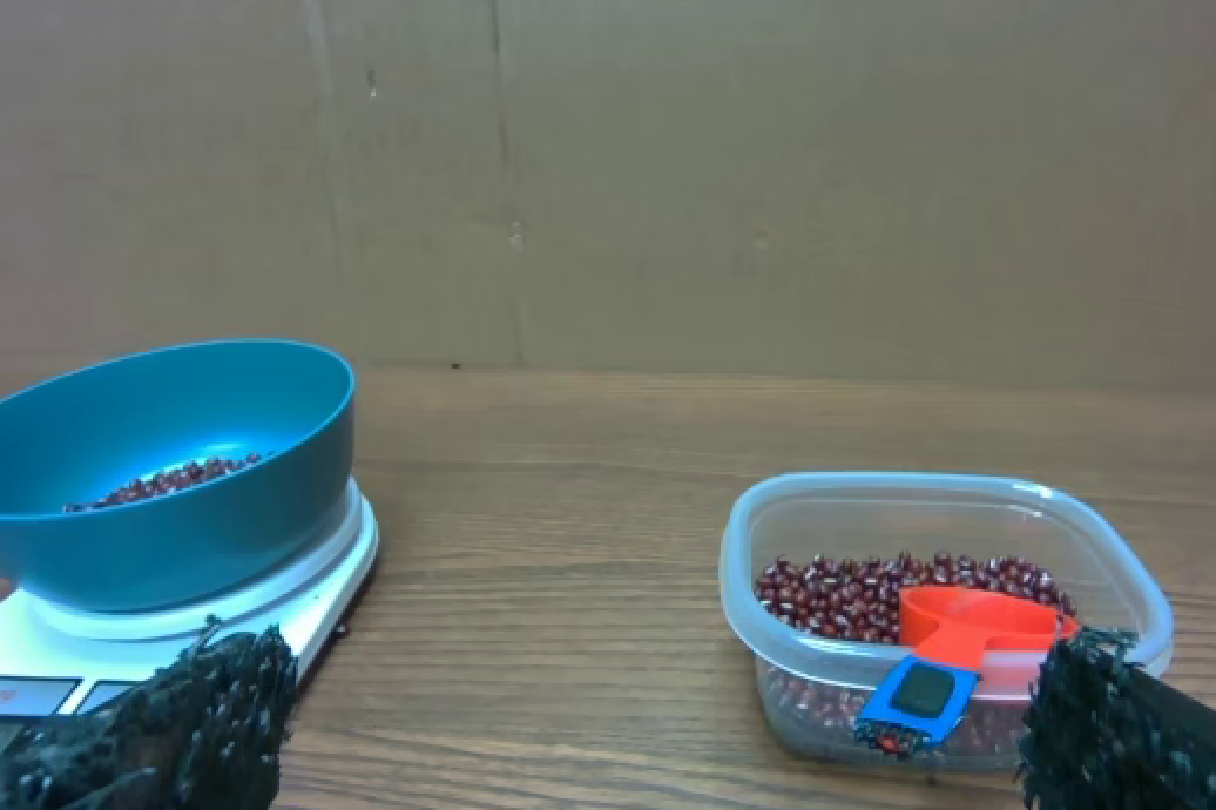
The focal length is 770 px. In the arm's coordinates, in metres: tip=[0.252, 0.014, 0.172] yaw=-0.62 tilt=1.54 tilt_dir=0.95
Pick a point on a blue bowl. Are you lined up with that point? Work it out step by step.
Blue bowl: at (172, 407)
Spot straight below the gripper: below the image
Gap right in the image ≈ -0.271 m
Gap up in the image ≈ 0.293 m
Image right, in the arm's axes = (cos(yaw), sin(yaw)) = (cos(-0.62), sin(-0.62)) = (0.814, -0.581)
Image up, in the arm's axes = (-sin(yaw), cos(yaw)) = (0.581, 0.814)
Move = gap right × image right + gap up × image up = -0.271 × (0.814, -0.581) + 0.293 × (0.581, 0.814) = (-0.050, 0.396) m
Target = tip + move = (0.252, 0.014) + (-0.050, 0.396) = (0.202, 0.410) m
Length of the move = √((-0.050)² + 0.396²) = 0.399 m
Lined up (within 0.02 m)? 0.399 ≥ 0.02, so no
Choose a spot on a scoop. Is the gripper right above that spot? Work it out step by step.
Scoop: at (914, 719)
Spot straight below the gripper: below the image
Gap right in the image ≈ 0.065 m
Gap up in the image ≈ 0.073 m
Image right, in the arm's axes = (cos(yaw), sin(yaw)) = (cos(-0.62), sin(-0.62)) = (0.814, -0.581)
Image up, in the arm's axes = (-sin(yaw), cos(yaw)) = (0.581, 0.814)
Move = gap right × image right + gap up × image up = 0.065 × (0.814, -0.581) + 0.073 × (0.581, 0.814) = (0.095, 0.022) m
Target = tip + move = (0.252, 0.014) + (0.095, 0.022) = (0.347, 0.036) m
Length of the move = √(0.095² + 0.022²) = 0.098 m
Lined up (within 0.02 m)? 0.098 ≥ 0.02, so no
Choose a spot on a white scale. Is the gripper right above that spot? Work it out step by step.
White scale: at (48, 658)
Spot straight below the gripper: below the image
Gap right in the image ≈ -0.263 m
Gap up in the image ≈ 0.165 m
Image right, in the arm's axes = (cos(yaw), sin(yaw)) = (cos(-0.62), sin(-0.62)) = (0.814, -0.581)
Image up, in the arm's axes = (-sin(yaw), cos(yaw)) = (0.581, 0.814)
Move = gap right × image right + gap up × image up = -0.263 × (0.814, -0.581) + 0.165 × (0.581, 0.814) = (-0.118, 0.287) m
Target = tip + move = (0.252, 0.014) + (-0.118, 0.287) = (0.134, 0.301) m
Length of the move = √((-0.118)² + 0.287²) = 0.310 m
Lined up (within 0.02 m)? 0.310 ≥ 0.02, so no
